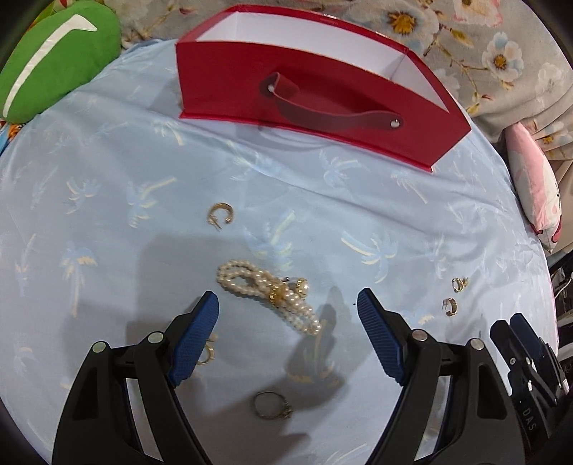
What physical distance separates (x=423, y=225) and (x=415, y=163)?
0.324 feet

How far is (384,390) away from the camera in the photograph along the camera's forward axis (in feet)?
0.371

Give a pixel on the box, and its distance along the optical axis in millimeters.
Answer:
[308,97], 178 millimeters

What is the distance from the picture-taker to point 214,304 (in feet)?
0.350

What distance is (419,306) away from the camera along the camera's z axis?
14.9 cm

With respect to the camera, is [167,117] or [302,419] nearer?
[302,419]

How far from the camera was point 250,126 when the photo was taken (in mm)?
204

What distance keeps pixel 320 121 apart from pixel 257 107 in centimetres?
6.9

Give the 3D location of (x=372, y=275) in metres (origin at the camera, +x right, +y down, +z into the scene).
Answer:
(0.064, 0.032, 0.154)

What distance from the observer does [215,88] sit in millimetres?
171

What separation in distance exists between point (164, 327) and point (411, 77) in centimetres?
46.7

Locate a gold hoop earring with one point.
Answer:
(221, 214)

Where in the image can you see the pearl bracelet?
[269, 293]

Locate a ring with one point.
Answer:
[272, 406]

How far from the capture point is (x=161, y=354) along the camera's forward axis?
0.062 metres

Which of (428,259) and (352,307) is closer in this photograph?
(352,307)

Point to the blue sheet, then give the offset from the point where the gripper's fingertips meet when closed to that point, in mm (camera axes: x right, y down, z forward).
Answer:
(107, 172), offset (-162, -89, 15)

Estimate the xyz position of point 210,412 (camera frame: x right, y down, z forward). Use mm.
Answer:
(-44, 104, 89)

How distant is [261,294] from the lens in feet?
0.423

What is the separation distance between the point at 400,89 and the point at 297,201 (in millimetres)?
146

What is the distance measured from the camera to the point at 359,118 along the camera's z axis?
0.173 m
